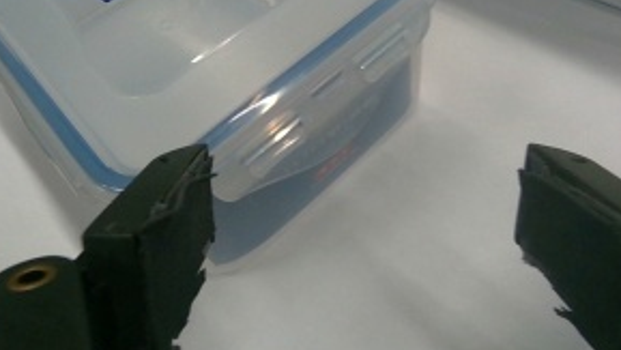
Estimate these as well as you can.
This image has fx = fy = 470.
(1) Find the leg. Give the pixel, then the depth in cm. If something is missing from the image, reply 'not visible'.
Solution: not visible
(2) Depth estimate for the surface at [37, 13], please. I need it in cm.
Solution: From the viewpoint of this photo, the surface at [37, 13] is 16.0 centimetres away.
